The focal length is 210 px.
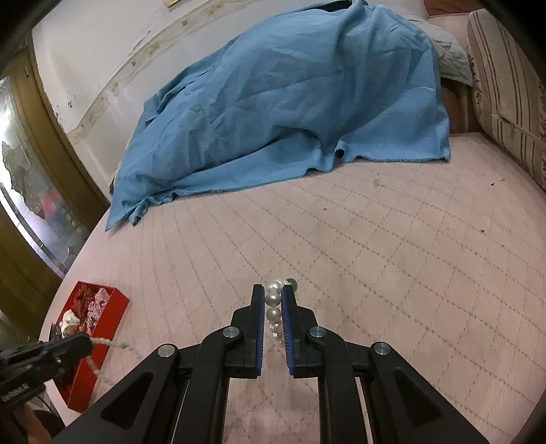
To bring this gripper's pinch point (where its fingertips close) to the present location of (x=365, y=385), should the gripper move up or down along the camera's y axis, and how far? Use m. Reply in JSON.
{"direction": "down", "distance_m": 0.022}

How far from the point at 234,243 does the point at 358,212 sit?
0.170 metres

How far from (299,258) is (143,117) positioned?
84.0 centimetres

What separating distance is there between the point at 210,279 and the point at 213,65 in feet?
2.174

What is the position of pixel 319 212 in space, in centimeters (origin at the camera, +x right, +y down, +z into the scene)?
(6.7, -3.1, 27.2)

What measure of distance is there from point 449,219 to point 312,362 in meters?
0.235

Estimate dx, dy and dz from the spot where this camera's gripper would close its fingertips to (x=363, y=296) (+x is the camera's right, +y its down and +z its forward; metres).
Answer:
(0.084, 0.018, 0.043)

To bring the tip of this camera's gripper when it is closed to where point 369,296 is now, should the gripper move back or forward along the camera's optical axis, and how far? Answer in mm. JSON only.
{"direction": "forward", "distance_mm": 40}

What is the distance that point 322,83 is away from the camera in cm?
29.1

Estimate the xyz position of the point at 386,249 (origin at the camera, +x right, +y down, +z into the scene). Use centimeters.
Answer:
(12.2, 1.4, 19.3)

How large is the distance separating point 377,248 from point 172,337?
25.4cm

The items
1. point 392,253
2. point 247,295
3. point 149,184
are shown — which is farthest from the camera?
point 149,184

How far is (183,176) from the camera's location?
19.38 inches

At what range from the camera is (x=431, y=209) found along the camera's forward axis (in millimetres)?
199

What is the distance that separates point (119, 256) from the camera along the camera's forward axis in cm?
41.1

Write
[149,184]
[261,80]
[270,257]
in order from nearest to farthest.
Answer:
[270,257] < [261,80] < [149,184]

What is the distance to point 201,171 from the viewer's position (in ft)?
1.555

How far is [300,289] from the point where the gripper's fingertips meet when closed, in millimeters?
82

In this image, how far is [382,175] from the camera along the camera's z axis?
280mm

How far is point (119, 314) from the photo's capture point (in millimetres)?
260

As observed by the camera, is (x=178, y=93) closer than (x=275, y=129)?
No

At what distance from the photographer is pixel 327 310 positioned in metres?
0.177

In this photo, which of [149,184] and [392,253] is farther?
[149,184]

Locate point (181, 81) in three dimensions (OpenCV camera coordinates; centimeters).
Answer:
(-32.3, -56.4, 56.5)

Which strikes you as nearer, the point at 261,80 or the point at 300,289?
the point at 300,289

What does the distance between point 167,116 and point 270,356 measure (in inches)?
25.35

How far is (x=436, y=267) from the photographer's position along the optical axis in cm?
15.3
